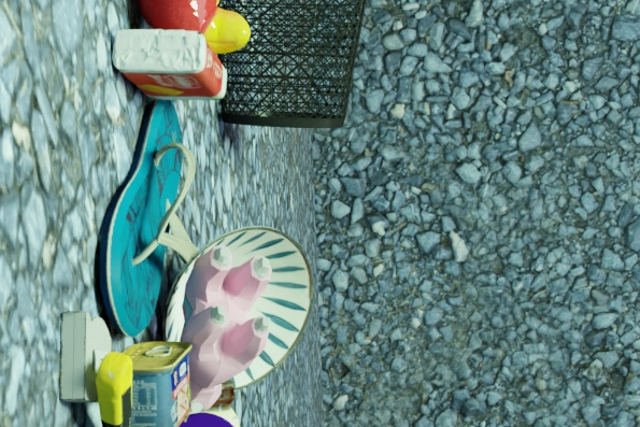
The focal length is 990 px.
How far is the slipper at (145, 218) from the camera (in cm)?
85.5
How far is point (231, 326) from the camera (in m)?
0.848
